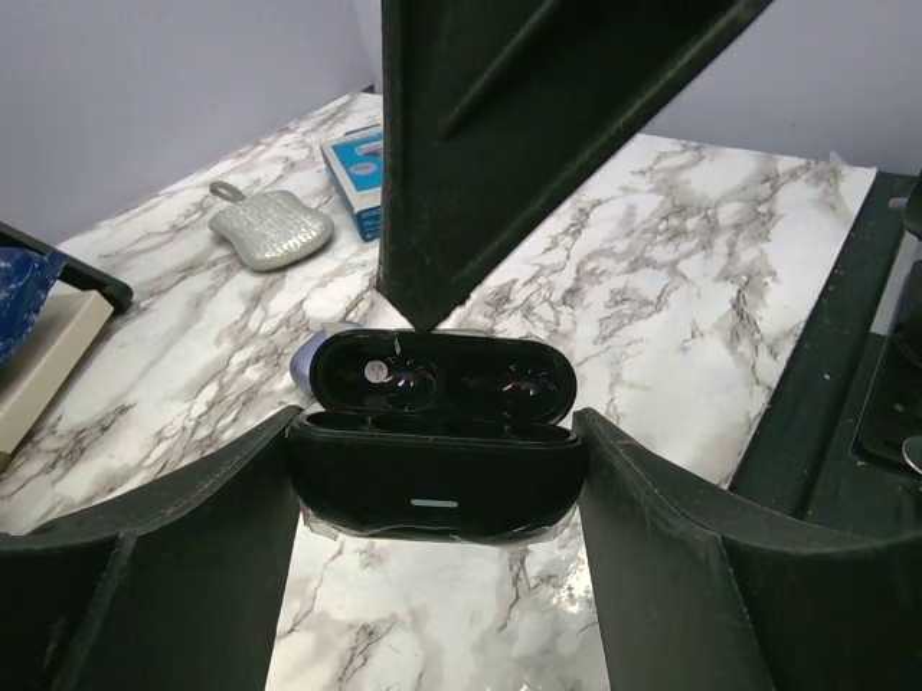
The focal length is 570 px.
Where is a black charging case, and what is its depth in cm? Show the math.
Location: (437, 442)
Edges: (290, 427), (582, 445)
Span in the image = sqrt((582 - 290)**2 + (445 - 427)**2) = 293 px
True span ~ 6.3 cm
Distance = focal length * true span / span in the image = 570 * 6.3 / 293 = 12.3 cm
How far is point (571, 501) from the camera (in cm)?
12.2
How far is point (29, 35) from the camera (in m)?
0.55
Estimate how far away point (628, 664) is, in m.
0.10
